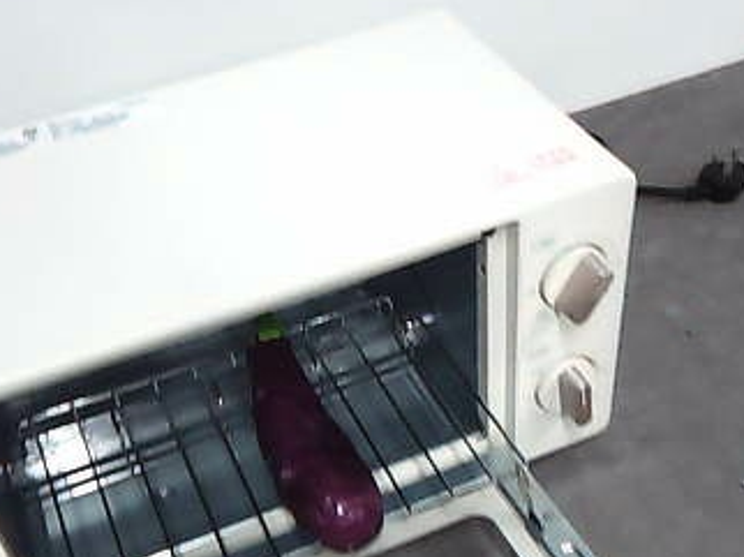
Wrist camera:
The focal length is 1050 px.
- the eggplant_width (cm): 4.2
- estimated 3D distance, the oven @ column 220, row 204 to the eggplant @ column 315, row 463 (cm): 13.2
